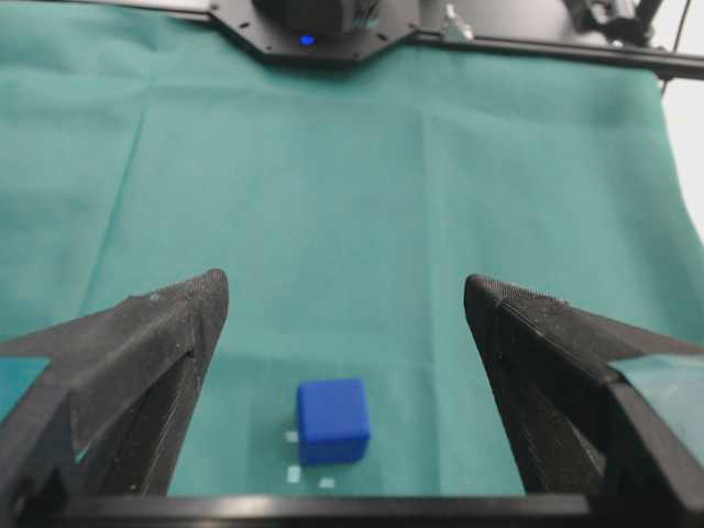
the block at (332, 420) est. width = 4.0 centimeters
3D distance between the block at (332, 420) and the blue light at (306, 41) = 37.3 centimeters
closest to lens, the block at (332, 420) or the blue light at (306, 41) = the block
